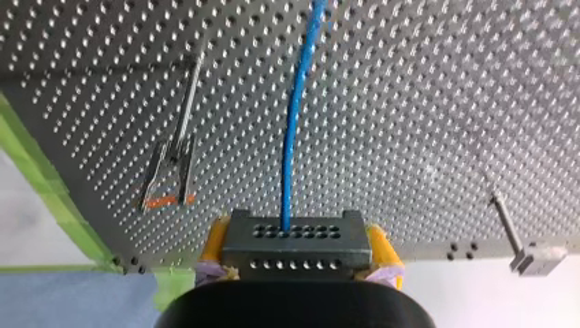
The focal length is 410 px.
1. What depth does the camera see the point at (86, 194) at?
Looking through the camera, the point at (86, 194) is about 20.9 inches away.
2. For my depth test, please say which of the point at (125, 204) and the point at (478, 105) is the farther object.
As for the point at (125, 204) and the point at (478, 105), the farther away is the point at (125, 204).
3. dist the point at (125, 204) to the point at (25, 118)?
In the real scene, the point at (125, 204) and the point at (25, 118) are separated by 6.4 inches, point to point.
